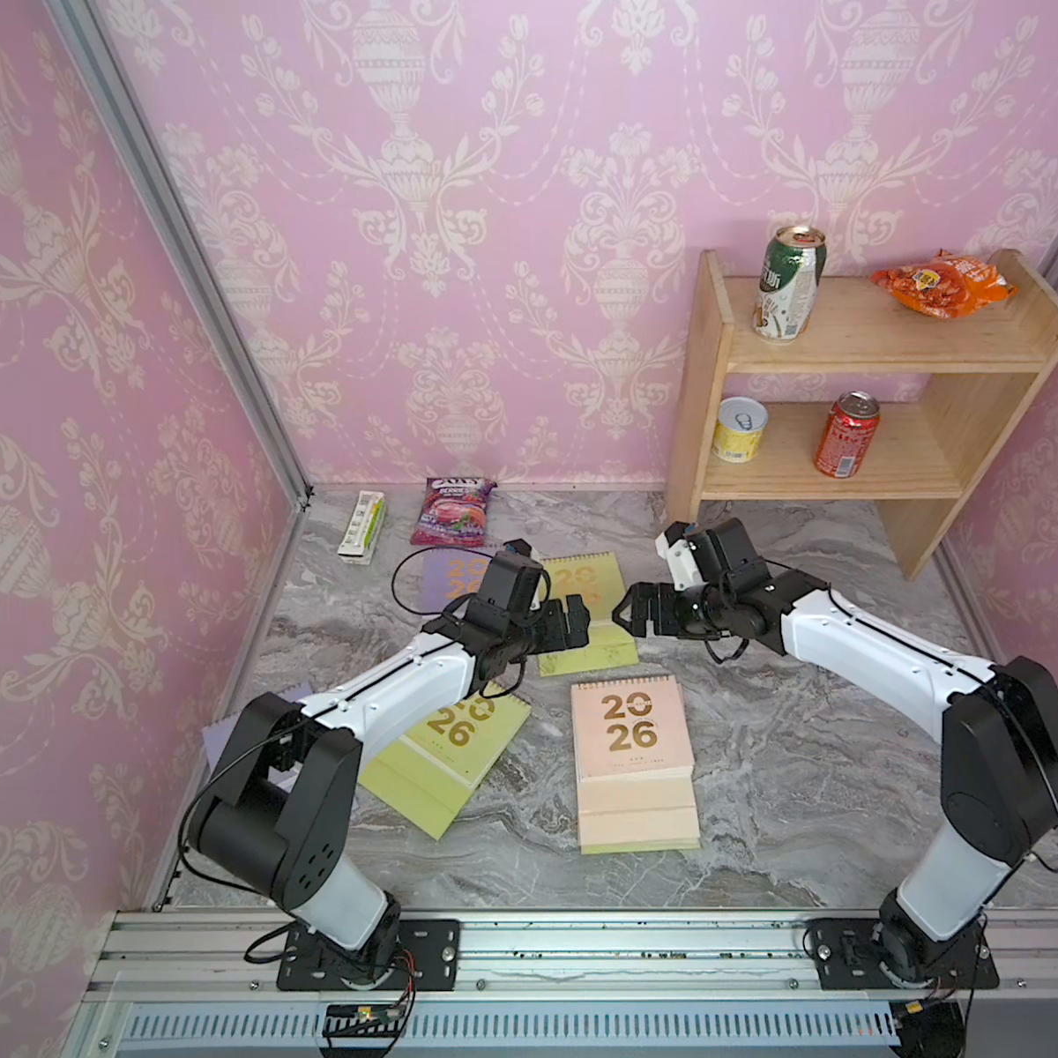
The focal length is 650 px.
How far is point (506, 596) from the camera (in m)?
0.702
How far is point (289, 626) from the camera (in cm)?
104.1
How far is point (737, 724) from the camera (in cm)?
93.7
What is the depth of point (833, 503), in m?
1.213
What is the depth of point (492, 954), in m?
0.771
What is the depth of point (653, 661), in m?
0.999
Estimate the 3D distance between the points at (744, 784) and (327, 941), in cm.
53.4
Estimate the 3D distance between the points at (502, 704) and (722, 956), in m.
0.416
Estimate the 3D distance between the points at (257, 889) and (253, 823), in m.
0.043
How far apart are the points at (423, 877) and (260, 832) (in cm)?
41.3
